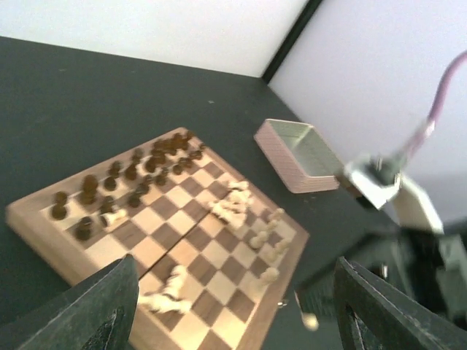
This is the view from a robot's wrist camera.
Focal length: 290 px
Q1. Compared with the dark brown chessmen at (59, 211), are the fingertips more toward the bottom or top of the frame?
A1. The fingertips are closer to the bottom edge than the dark brown chessmen at (59, 211).

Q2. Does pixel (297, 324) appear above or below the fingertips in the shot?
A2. In the shot, pixel (297, 324) is below the fingertips.

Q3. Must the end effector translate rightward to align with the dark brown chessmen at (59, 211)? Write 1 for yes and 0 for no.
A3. 0

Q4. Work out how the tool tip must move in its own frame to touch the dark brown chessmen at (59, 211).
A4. Using the gripper's own axes, the move from the fingertips to the dark brown chessmen at (59, 211) is 0.180 meters to the left, 0.084 meters down and 0.168 meters forward.

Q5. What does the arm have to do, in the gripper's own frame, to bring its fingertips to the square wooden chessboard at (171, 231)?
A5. You'd move 0.081 meters to the left, 0.139 meters down and 0.212 meters forward.

